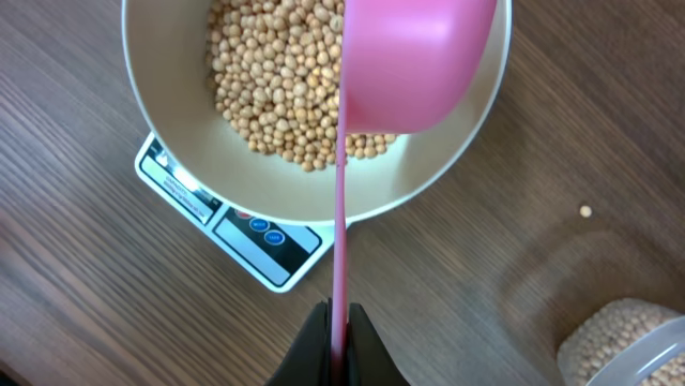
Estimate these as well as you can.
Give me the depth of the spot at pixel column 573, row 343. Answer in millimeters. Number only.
244
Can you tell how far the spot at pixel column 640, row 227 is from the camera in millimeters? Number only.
242
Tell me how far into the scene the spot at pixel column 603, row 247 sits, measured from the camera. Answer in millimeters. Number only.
247
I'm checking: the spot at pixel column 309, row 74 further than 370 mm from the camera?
No.
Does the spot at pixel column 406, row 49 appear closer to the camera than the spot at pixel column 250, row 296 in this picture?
Yes.
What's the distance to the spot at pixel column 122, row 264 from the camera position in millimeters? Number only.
289
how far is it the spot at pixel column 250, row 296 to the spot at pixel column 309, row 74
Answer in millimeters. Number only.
183
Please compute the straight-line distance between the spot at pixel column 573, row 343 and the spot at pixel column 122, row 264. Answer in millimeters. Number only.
355
